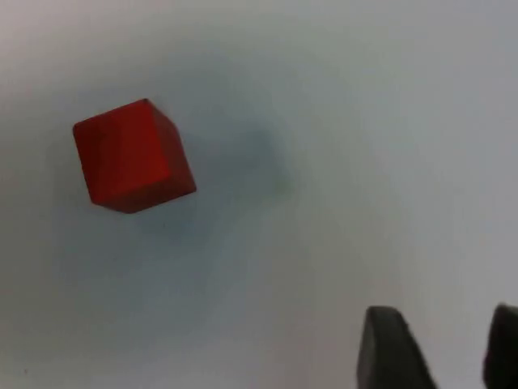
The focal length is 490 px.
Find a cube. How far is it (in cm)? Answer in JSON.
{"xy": [133, 156], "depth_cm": 28.3}
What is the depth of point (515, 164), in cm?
29.4
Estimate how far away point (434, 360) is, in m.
0.280
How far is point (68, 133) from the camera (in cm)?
35.5
